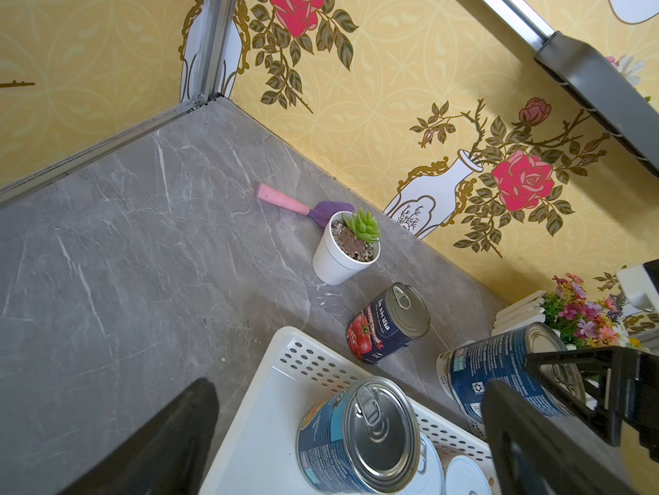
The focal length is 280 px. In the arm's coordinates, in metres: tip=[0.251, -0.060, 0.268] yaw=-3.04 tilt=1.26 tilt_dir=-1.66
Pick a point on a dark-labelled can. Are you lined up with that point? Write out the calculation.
Dark-labelled can: at (357, 431)
Spot straight below the gripper: (226, 458)
Offset right in the picture ≈ 0.103 m
Offset up in the picture ≈ 0.021 m
Picture right, in the arm's axes = (cos(yaw), sin(yaw)) = (cos(-3.04), sin(-3.04)) = (-0.995, -0.101)
Picture up, in the arm's axes = (-sin(yaw), cos(yaw)) = (0.101, -0.995)
Move = offset right × picture right + offset up × picture up = 0.103 × (-0.995, -0.101) + 0.021 × (0.101, -0.995) = (-0.100, -0.031) m
Goal = tip + move = (0.251, -0.060) + (-0.100, -0.031) = (0.151, -0.091) m
Distance to move = √((-0.100)² + (-0.031)²) = 0.105 m
Lined up (within 0.02 m)? 0.105 ≥ 0.02, so no
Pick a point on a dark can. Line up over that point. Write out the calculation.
Dark can: at (391, 323)
Spot straight below the gripper: (226, 458)
Offset right in the picture ≈ 0.161 m
Offset up in the picture ≈ 0.133 m
Picture right, in the arm's axes = (cos(yaw), sin(yaw)) = (cos(-3.04), sin(-3.04)) = (-0.995, -0.101)
Picture up, in the arm's axes = (-sin(yaw), cos(yaw)) = (0.101, -0.995)
Move = offset right × picture right + offset up × picture up = 0.161 × (-0.995, -0.101) + 0.133 × (0.101, -0.995) = (-0.147, -0.149) m
Goal = tip + move = (0.251, -0.060) + (-0.147, -0.149) = (0.104, -0.209) m
Distance to move = √((-0.147)² + (-0.149)²) = 0.209 m
Already lined up (within 0.02 m)? 0.209 ≥ 0.02, so no
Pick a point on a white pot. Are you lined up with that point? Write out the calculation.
White pot: at (335, 265)
Spot straight below the gripper: (226, 458)
Offset right in the picture ≈ 0.107 m
Offset up in the picture ≈ 0.226 m
Picture right, in the arm's axes = (cos(yaw), sin(yaw)) = (cos(-3.04), sin(-3.04)) = (-0.995, -0.101)
Picture up, in the arm's axes = (-sin(yaw), cos(yaw)) = (0.101, -0.995)
Move = offset right × picture right + offset up × picture up = 0.107 × (-0.995, -0.101) + 0.226 × (0.101, -0.995) = (-0.084, -0.236) m
Goal = tip + move = (0.251, -0.060) + (-0.084, -0.236) = (0.167, -0.296) m
Distance to move = √((-0.084)² + (-0.236)²) = 0.251 m
Lined up (within 0.02 m)? 0.251 ≥ 0.02, so no
